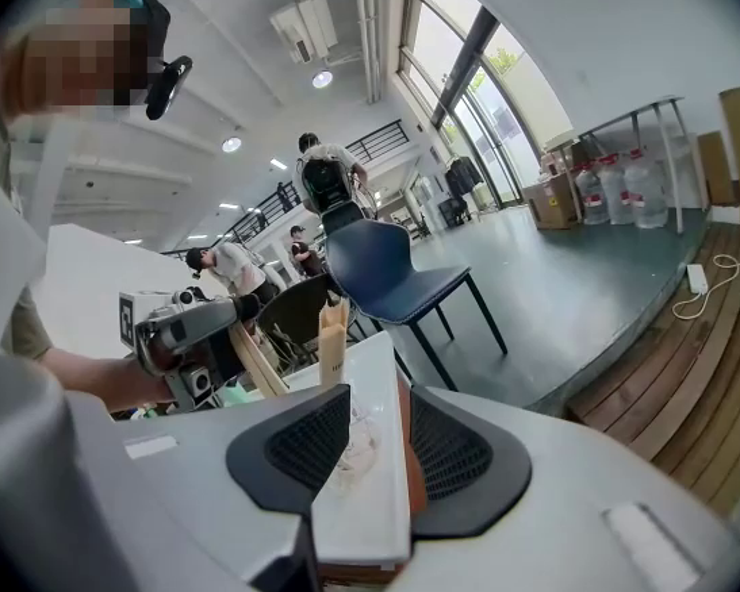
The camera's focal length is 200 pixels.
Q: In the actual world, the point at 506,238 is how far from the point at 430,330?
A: 1.64 m.
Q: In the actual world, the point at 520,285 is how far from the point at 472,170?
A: 3.37 m.
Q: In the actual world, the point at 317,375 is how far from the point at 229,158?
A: 7.36 m.
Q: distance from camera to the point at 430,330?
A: 1.28 m.
